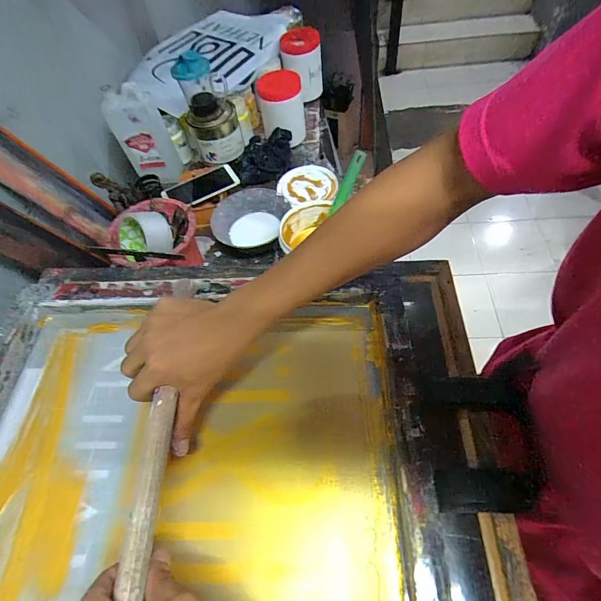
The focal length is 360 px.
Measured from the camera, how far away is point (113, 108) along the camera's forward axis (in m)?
0.72

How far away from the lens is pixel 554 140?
22.2 cm

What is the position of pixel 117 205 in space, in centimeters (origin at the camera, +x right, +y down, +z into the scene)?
(-34.2, -17.8, 66.9)

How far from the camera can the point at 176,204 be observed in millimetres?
647

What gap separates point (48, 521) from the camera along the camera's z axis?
0.36 m

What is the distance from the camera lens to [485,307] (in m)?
1.48

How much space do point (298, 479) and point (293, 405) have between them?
0.248ft

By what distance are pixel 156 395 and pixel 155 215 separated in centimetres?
38.5

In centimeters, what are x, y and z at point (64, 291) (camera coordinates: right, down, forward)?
(-31.3, -1.1, 47.4)

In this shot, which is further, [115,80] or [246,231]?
[115,80]

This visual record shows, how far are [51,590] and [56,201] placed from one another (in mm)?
578

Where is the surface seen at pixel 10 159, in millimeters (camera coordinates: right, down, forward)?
(-472, -229, 583)

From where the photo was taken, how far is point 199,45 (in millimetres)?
969

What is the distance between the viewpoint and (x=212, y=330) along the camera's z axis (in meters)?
0.32

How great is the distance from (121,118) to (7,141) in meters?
0.22

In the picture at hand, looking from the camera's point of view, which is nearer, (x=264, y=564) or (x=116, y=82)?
(x=264, y=564)

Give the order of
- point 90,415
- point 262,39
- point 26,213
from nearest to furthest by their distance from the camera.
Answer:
point 90,415
point 26,213
point 262,39

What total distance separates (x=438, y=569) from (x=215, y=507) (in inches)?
8.29

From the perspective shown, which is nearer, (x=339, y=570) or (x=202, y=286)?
(x=339, y=570)

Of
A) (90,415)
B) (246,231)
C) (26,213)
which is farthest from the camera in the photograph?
(246,231)

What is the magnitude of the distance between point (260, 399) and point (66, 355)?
0.26 meters

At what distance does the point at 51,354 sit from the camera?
18.24 inches

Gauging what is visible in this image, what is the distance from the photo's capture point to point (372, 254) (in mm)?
329
